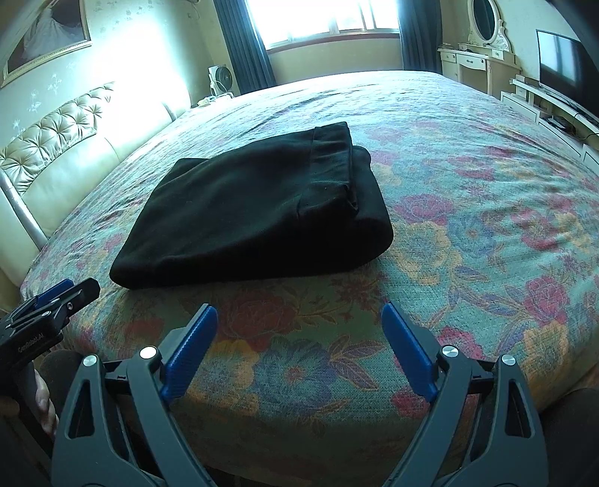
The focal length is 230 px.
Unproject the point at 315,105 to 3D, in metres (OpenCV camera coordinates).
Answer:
(0.046, -0.435, 0.635)

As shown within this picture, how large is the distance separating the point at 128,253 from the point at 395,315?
0.260 meters

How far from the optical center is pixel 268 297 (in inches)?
6.75

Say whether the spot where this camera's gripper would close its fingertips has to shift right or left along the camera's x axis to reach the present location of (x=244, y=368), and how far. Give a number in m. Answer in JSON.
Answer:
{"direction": "left", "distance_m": 0.039}

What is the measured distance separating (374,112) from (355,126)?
0.128 meters

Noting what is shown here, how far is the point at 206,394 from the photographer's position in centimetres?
12.3

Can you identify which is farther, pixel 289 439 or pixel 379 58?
pixel 379 58

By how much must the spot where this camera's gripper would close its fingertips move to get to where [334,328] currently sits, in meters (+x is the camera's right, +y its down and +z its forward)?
(0.021, 0.019, 0.012)

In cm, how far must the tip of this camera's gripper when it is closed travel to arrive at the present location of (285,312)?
3.5

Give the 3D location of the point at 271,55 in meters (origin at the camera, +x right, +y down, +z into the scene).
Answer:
(-0.422, -2.720, 2.505)

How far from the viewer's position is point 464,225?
0.564ft

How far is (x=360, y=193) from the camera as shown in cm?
16.6

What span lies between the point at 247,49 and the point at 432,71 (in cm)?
260.6

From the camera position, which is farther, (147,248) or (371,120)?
(371,120)

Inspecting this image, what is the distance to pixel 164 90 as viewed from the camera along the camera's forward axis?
1329 millimetres

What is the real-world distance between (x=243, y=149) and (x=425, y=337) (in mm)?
279

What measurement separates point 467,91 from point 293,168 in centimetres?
103.1

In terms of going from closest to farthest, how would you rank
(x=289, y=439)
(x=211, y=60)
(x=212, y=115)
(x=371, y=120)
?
(x=289, y=439), (x=371, y=120), (x=212, y=115), (x=211, y=60)

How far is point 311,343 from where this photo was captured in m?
0.138

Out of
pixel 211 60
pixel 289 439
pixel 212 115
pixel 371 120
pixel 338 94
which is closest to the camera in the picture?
pixel 289 439

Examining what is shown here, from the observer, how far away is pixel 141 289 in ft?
0.703

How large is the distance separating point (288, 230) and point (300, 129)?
400 millimetres

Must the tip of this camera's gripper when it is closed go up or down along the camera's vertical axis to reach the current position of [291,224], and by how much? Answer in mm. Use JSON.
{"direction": "up", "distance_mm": 49}

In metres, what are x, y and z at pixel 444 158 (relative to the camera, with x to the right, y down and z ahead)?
(0.206, -0.121, 0.268)

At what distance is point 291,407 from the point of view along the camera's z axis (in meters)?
0.110

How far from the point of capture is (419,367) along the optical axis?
6.8cm
